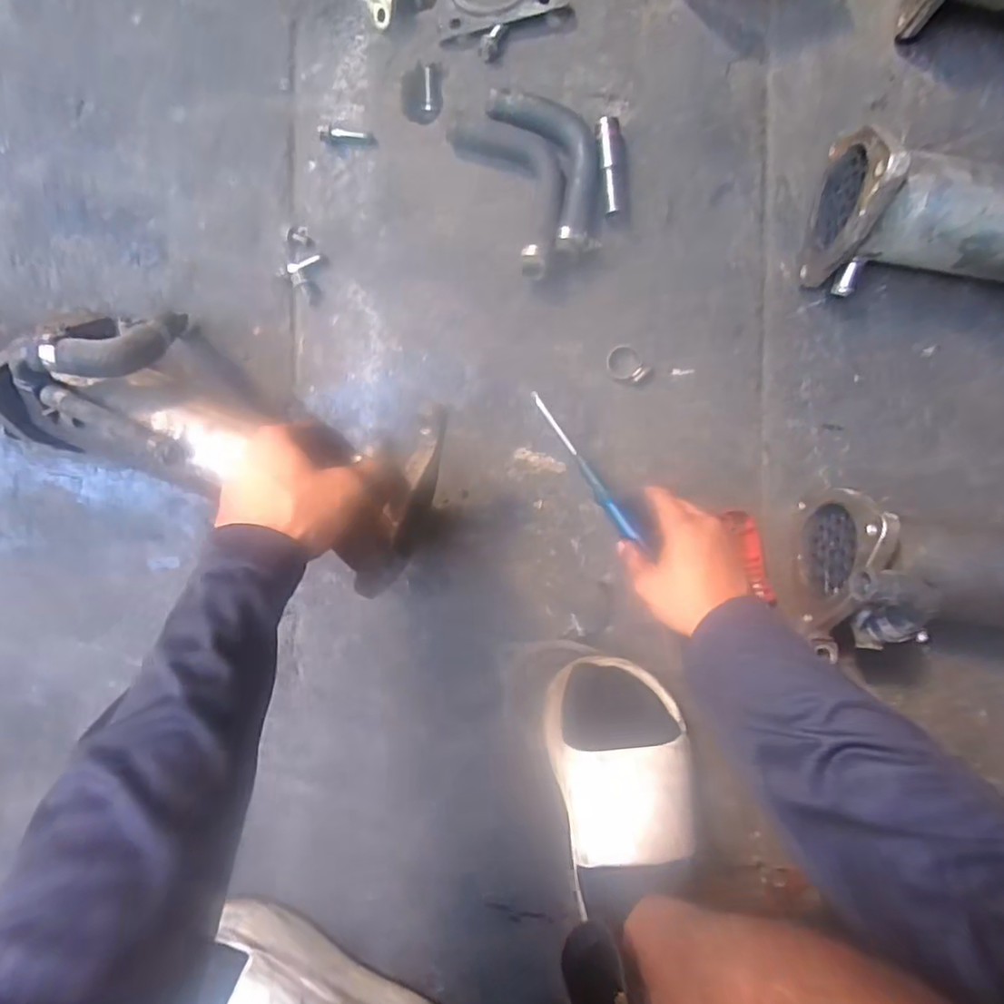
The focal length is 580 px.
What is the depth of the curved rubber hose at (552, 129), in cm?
50.0
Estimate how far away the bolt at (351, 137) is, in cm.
51.7
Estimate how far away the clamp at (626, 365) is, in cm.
52.1
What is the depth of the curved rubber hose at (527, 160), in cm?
50.1
